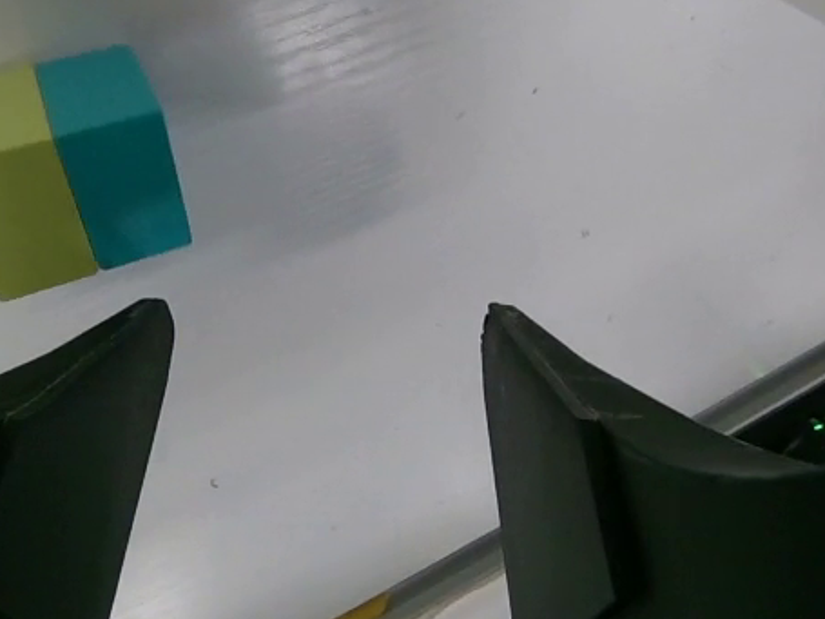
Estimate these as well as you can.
**Question:** Ignore everything else; how wide is the teal brick, in millimetres? Answer in a sentence.
**Answer:** Measured across, the teal brick comes to 18 mm.

**Question:** How long is the teal brick please, in millimetres? Answer in a sentence.
**Answer:** In the real world, the longest dimension of the teal brick is about 43 mm.

**Question:** distance from camera to the teal brick, in millimetres? Answer in a sentence.
**Answer:** The teal brick sits 123 mm from the camera.

